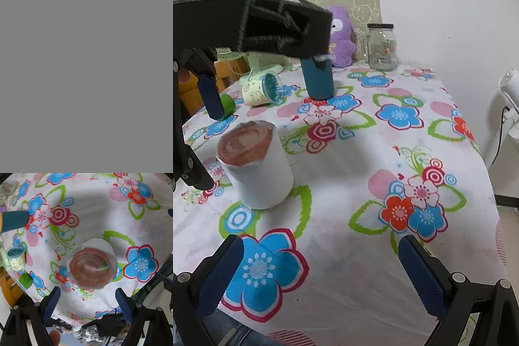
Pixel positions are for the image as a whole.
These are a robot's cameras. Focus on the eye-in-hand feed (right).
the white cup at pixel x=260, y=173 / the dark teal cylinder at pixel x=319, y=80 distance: 9.8 inches.
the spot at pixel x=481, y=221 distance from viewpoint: 6.3 inches.
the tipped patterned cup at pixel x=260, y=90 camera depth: 13.2 inches.
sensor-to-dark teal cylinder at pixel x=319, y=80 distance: 13.0 inches.
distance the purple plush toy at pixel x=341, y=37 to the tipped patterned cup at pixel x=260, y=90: 12.7 inches.
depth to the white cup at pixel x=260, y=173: 6.1 inches.
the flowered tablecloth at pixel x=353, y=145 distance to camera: 9.9 inches.
